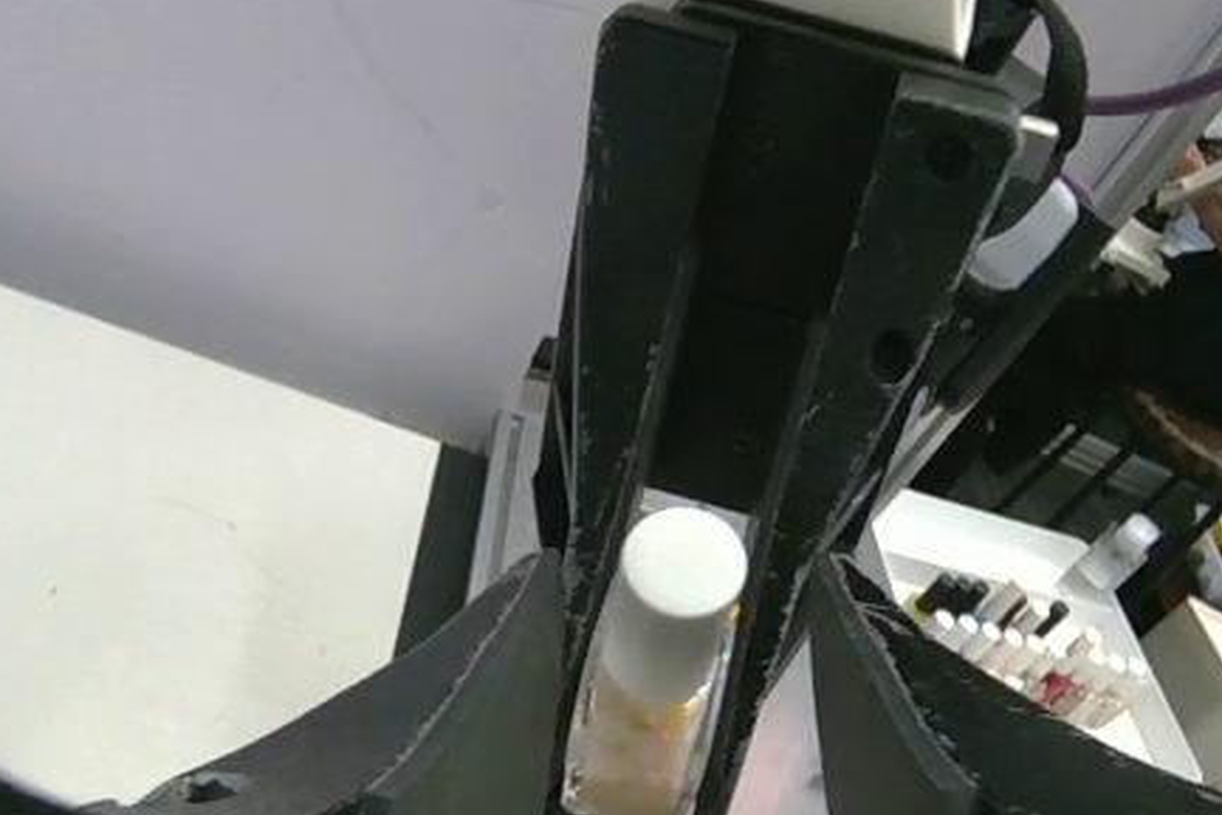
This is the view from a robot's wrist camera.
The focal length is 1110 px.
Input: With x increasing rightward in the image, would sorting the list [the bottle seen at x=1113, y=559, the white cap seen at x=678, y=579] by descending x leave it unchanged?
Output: Yes.
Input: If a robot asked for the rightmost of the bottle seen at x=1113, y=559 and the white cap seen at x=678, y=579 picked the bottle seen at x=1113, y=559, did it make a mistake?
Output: No.
